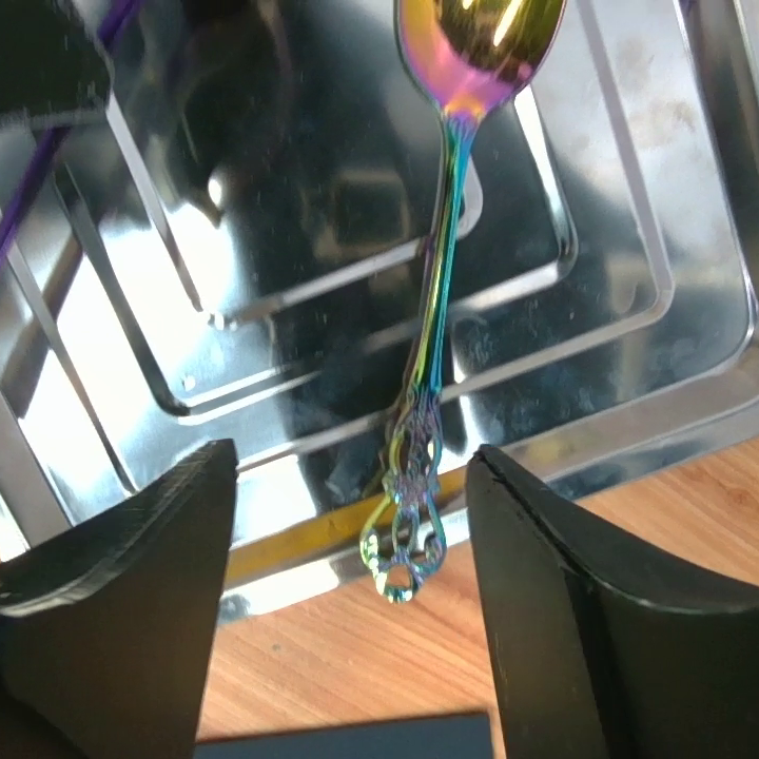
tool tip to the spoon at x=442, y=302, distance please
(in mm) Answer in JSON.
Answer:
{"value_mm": 67}
